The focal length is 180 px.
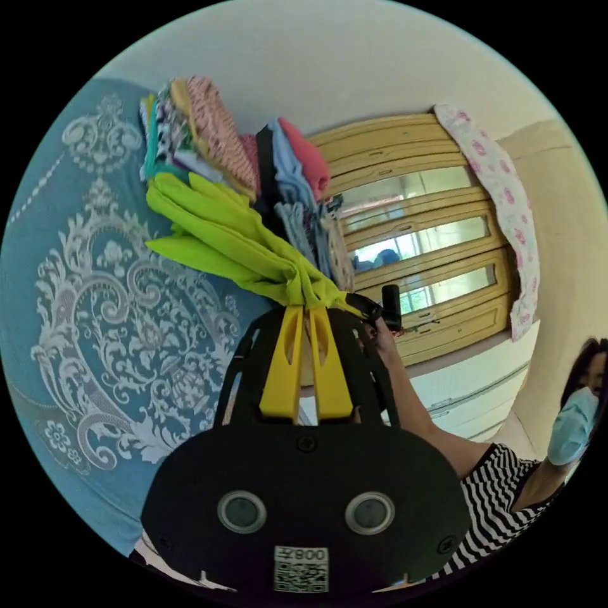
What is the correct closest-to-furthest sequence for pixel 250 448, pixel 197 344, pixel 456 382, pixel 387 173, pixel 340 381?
pixel 250 448 < pixel 340 381 < pixel 197 344 < pixel 387 173 < pixel 456 382

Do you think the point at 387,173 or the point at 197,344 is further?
the point at 387,173

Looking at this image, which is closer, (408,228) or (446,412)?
(408,228)

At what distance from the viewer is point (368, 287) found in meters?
1.145

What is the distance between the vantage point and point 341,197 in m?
0.946

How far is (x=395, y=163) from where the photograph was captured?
0.776 metres

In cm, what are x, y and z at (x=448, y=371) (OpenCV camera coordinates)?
(115.0, 50.4, 111.7)

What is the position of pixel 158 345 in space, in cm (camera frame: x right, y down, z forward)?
(-22.6, 5.5, 21.2)

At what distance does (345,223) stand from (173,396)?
113.8cm

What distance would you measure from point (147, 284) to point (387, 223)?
1.161 m

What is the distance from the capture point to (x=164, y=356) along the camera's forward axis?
21.6 cm

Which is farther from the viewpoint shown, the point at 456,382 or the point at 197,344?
the point at 456,382

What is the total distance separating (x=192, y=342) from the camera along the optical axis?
10.81 inches

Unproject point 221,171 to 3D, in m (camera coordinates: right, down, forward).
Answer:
(-0.184, -0.295, 0.289)

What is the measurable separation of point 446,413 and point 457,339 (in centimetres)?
80.8

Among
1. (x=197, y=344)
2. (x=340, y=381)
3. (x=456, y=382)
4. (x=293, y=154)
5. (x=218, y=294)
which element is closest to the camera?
(x=340, y=381)

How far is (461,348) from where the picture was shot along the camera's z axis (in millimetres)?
1124

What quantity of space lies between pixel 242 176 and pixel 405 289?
3.670 feet

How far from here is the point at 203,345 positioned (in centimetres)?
29.7

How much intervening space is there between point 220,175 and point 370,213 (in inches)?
36.35

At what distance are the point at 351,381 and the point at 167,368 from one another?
10.99 inches

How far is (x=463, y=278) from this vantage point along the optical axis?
95.5 cm

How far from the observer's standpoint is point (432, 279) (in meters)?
1.014
